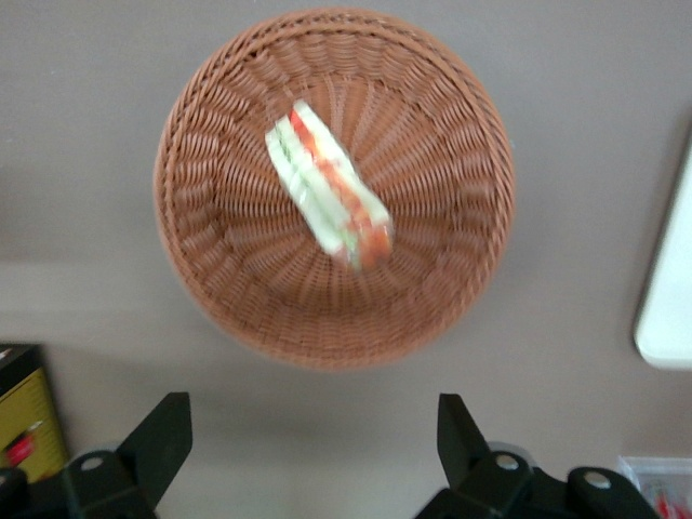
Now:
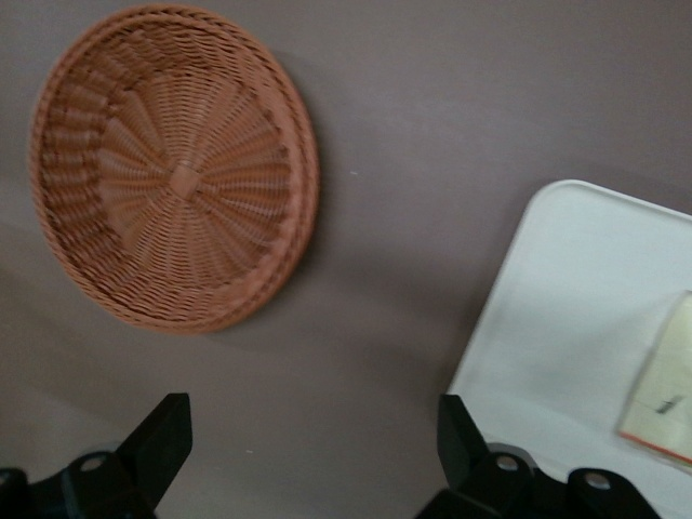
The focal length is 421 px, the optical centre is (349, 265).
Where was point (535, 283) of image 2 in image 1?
out of view
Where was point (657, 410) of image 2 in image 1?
out of view
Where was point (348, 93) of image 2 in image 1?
[496, 60]
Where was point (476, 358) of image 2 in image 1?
[661, 283]
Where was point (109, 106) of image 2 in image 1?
[220, 148]
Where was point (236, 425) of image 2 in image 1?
[432, 421]
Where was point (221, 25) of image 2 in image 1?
[374, 19]
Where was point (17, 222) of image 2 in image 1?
[126, 304]
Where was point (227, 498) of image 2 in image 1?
[435, 488]
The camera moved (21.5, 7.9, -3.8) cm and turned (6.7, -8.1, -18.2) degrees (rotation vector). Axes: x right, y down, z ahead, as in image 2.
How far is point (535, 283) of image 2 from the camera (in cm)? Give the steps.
In image 1: out of view, so can't triangulate
Estimated depth ≈ 37.1 cm
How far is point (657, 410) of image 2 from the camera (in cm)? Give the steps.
In image 1: out of view, so can't triangulate
Estimated depth ≈ 36.5 cm
